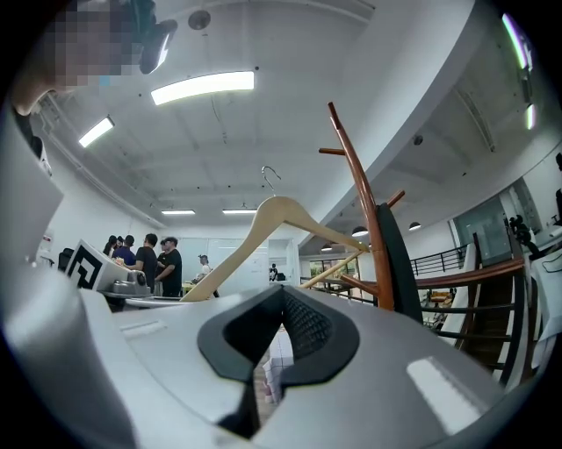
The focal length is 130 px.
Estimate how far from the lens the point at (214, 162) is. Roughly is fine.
Depth: 2.9 m.
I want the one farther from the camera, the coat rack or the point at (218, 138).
The point at (218, 138) is more distant.
